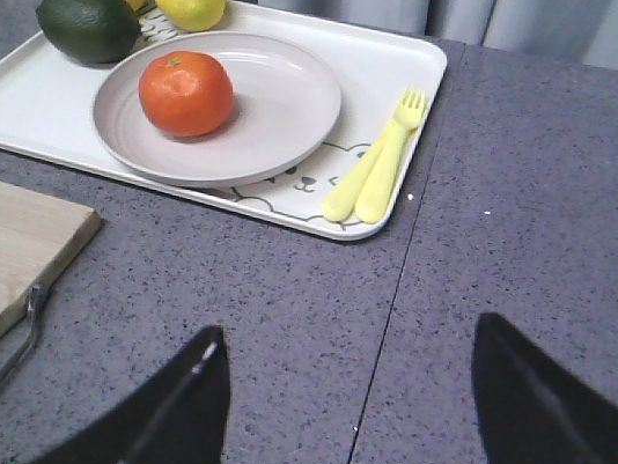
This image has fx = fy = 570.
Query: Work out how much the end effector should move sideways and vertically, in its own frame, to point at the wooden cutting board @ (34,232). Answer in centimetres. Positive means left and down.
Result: (21.0, 7.7)
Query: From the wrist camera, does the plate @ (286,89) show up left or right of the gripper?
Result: left
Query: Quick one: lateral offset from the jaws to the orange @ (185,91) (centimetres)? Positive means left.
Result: 12.4
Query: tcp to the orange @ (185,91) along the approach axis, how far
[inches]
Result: 12.9
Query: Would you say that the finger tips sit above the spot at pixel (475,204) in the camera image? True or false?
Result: false
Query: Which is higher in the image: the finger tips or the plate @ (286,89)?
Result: the plate @ (286,89)
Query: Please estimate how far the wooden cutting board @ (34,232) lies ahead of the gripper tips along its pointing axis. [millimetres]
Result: 248
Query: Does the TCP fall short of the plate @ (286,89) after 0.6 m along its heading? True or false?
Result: false
